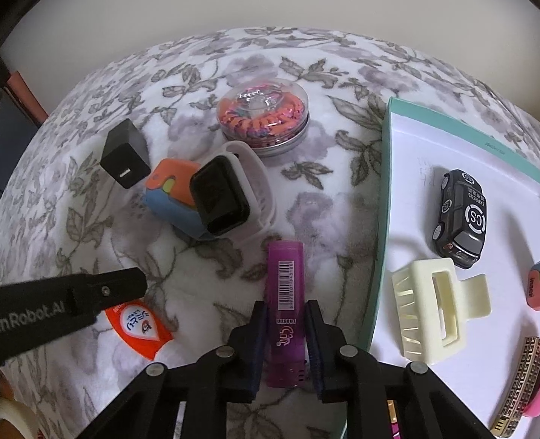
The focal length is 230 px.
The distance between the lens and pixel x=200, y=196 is 11.8 centimeters.
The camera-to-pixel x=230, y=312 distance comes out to 12.6 centimeters.
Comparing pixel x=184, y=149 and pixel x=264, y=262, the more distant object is pixel x=184, y=149.
